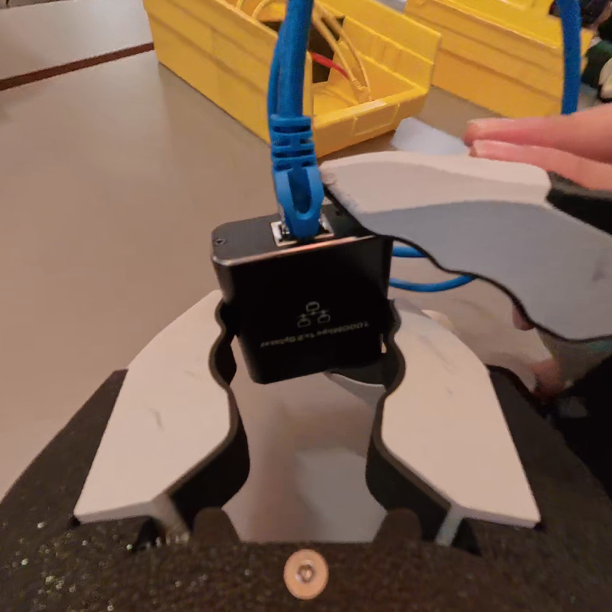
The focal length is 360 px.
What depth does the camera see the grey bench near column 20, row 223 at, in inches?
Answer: around 10.8 in
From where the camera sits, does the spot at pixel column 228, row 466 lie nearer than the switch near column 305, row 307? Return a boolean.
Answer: true
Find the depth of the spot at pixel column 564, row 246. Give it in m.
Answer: around 0.080 m
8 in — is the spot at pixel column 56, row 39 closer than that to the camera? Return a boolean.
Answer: false
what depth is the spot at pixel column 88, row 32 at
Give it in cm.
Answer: around 49.7 cm
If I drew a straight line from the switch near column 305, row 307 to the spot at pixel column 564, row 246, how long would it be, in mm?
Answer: around 67 mm
